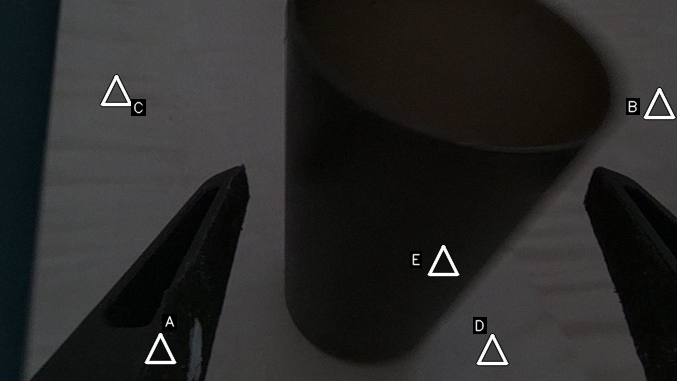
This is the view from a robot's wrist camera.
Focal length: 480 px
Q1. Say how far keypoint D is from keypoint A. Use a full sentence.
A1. The segment joining keypoint D and keypoint A has a length of 0.135 metres.

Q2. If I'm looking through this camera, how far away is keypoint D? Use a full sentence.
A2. The distance between the lens and keypoint D is 0.175 metres.

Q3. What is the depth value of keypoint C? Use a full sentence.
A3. The distance between the lens and keypoint C is 0.243 metres.

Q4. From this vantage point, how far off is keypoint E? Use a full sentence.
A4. In camera coordinates, keypoint E has a depth of 0.119 metres.

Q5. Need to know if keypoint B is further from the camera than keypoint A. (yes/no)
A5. Yes

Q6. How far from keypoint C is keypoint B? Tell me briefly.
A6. Straight-line distance, keypoint B to keypoint C: 0.338 metres.

